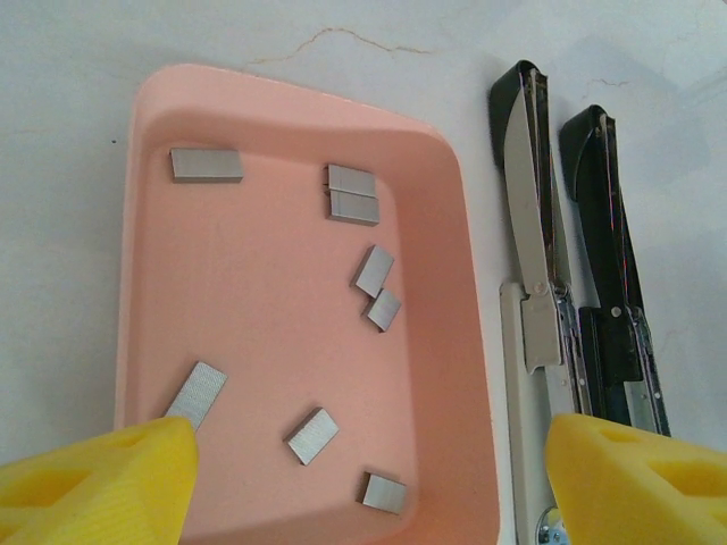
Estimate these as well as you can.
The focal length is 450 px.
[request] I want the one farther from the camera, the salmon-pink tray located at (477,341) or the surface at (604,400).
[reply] The surface at (604,400) sits farther back.
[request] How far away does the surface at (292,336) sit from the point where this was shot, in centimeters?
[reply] Roughly 18.6 cm.
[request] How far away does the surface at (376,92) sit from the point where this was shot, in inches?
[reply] Maybe 9.4 in.
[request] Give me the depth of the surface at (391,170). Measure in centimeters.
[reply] Somewhere near 21.7 cm.
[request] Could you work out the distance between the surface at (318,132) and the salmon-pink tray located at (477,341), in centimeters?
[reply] My estimate is 10.8 cm.
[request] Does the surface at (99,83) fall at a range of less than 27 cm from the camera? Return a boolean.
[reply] True
